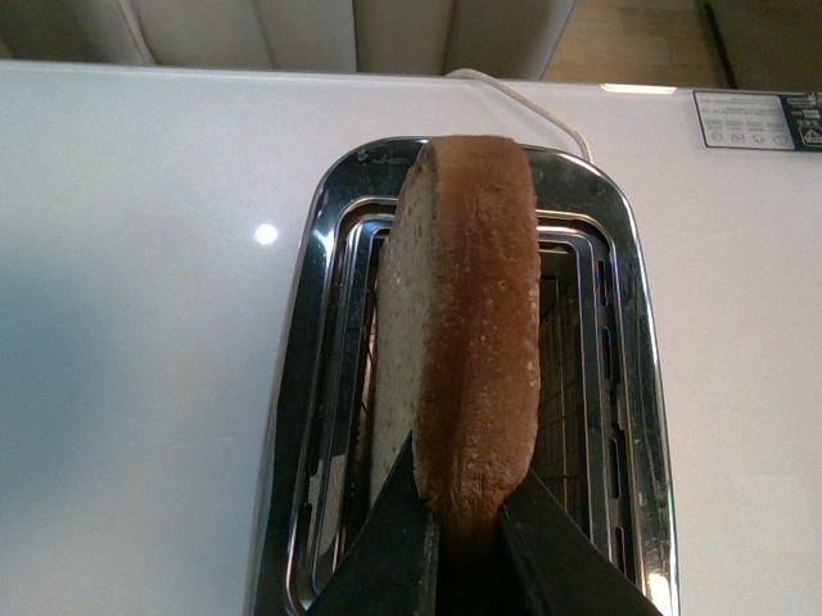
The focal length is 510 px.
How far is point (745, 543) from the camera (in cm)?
36.8
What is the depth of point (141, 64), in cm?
52.9
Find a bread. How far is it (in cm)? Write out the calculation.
Position in the image: (457, 279)
Edge pixels: (452, 562), (463, 136)
Size in the image = √((463 − 452)² + (562 − 136)²) = 426 px
True size ≈ 6.8 cm
Distance = focal length × true size ÷ size in the image = 510 × 6.8 ÷ 426 = 8.1 cm
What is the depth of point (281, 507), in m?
0.183
